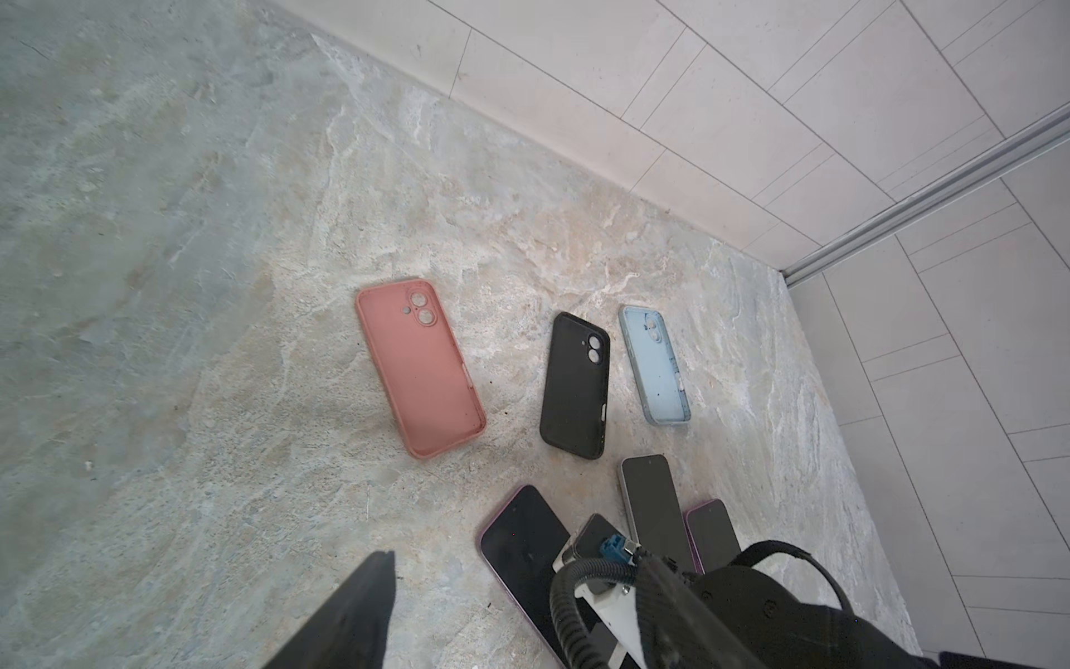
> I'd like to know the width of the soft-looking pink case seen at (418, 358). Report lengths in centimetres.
7.3 centimetres
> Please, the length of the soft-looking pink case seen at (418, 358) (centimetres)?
15.2 centimetres
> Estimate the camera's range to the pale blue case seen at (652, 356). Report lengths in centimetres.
48.8 centimetres
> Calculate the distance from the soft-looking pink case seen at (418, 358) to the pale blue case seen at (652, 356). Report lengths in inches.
12.1 inches
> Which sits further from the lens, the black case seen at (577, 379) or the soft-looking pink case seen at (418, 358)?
The black case
